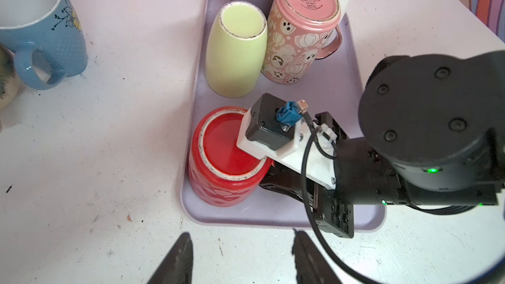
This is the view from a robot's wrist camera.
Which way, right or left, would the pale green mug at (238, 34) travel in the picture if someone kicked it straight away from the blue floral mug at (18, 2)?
right
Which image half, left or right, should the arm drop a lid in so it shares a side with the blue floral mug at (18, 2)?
left
